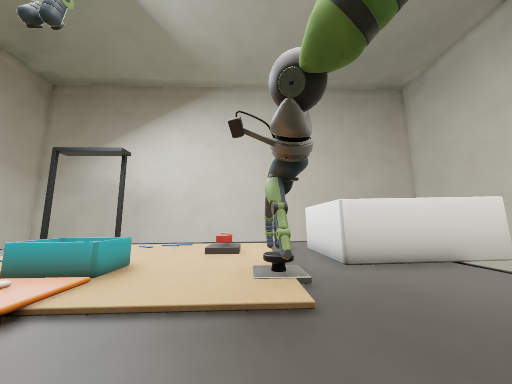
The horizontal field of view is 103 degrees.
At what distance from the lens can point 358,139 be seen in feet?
9.751

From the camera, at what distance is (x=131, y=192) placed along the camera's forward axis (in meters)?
2.746

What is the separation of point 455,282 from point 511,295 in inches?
2.24

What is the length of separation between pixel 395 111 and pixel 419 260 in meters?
3.444

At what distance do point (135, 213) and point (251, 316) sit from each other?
2981 mm

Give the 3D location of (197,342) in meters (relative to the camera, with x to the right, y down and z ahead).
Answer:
(-0.046, 0.117, 0.158)

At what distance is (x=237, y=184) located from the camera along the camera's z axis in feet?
9.226

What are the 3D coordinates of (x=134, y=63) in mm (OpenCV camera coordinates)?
(-1530, -1618, 2552)

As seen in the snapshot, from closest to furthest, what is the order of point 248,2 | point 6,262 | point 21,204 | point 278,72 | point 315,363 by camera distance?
point 315,363, point 278,72, point 6,262, point 248,2, point 21,204

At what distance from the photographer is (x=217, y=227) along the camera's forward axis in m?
2.717

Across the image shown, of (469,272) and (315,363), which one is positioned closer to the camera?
(315,363)

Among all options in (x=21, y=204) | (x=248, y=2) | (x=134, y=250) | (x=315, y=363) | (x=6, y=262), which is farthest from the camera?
(x=21, y=204)

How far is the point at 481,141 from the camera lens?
2.064m

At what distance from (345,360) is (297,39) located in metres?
2.793

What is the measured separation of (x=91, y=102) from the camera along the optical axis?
9.558 ft

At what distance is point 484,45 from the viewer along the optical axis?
6.673ft

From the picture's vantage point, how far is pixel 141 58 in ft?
8.122

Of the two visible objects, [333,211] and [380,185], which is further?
[380,185]

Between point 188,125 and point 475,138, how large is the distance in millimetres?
3382

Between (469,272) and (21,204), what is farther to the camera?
(21,204)

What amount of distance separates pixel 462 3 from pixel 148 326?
3231 mm

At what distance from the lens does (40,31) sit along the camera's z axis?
2116 mm

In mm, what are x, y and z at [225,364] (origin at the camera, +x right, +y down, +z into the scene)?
(-20, 113, 133)
